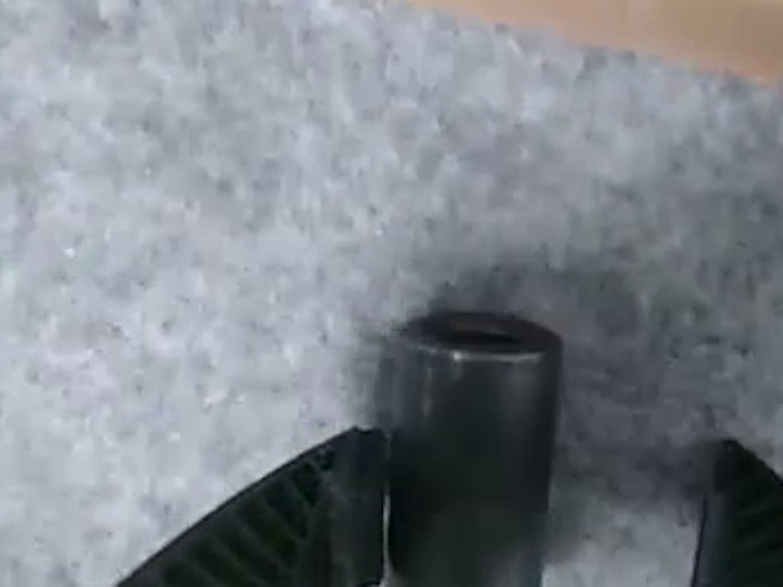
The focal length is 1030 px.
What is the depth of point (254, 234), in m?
0.12
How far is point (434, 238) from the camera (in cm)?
11.9
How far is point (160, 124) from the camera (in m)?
0.12
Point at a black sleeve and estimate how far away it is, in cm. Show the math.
Location: (466, 473)
Opposite edges: (388, 475), (547, 491)
Size in pixels = √((547 - 388)² + (491 - 475)²) = 160 px
Physical size ≈ 1.7 cm
Depth = focal length × physical size / size in pixels = 1030 × 1.7 / 160 = 10.9 cm
